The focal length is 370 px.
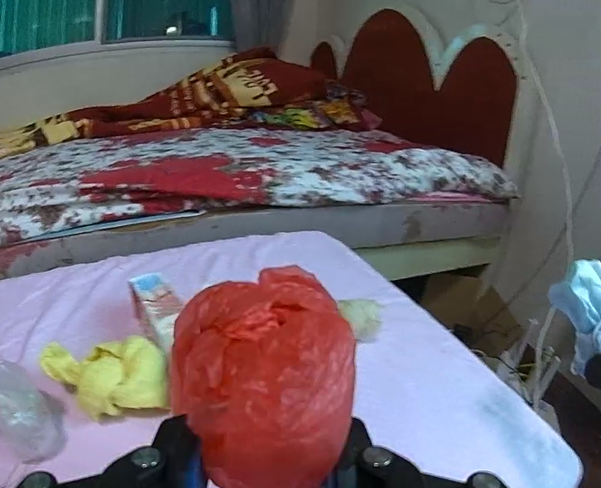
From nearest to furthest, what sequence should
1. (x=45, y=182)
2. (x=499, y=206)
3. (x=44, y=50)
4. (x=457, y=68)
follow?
1. (x=45, y=182)
2. (x=499, y=206)
3. (x=457, y=68)
4. (x=44, y=50)

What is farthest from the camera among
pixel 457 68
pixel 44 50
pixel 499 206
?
pixel 44 50

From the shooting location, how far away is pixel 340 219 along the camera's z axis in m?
0.715

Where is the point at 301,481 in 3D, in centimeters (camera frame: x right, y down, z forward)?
(0.1, 5.4, 7.2)

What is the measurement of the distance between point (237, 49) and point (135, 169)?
154.5 centimetres

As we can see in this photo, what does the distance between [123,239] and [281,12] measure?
1873 mm

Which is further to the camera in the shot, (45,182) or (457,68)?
(457,68)

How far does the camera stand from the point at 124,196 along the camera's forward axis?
0.534 metres

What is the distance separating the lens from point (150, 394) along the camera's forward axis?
0.247 m

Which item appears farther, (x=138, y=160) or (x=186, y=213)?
(x=138, y=160)

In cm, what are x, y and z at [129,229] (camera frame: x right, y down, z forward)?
(-26.7, -2.9, 53.5)

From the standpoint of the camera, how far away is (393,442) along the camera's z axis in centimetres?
25.6

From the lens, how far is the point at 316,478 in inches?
2.84

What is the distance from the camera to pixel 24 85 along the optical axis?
137.8cm

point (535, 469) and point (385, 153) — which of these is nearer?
point (535, 469)

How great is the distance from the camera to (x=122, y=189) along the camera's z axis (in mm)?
530

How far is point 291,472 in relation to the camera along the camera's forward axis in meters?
0.070

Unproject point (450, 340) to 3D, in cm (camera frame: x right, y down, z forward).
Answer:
(17.4, 10.5, 38.3)

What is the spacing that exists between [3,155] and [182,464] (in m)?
1.354

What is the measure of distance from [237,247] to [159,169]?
9.59 inches

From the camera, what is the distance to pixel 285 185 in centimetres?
65.5

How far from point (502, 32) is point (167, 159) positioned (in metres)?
1.078

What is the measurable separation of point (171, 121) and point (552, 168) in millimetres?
1309
